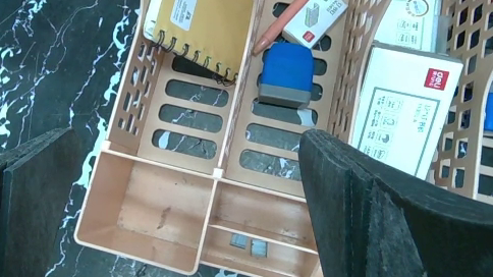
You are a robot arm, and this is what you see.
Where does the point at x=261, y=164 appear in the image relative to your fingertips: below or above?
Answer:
below
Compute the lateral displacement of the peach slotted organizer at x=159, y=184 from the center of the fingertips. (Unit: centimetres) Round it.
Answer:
3 cm to the left
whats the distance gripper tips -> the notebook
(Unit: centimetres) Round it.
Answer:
approx. 19 cm
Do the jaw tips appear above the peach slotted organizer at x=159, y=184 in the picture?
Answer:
yes
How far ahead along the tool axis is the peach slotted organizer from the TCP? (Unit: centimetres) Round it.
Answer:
approx. 8 cm
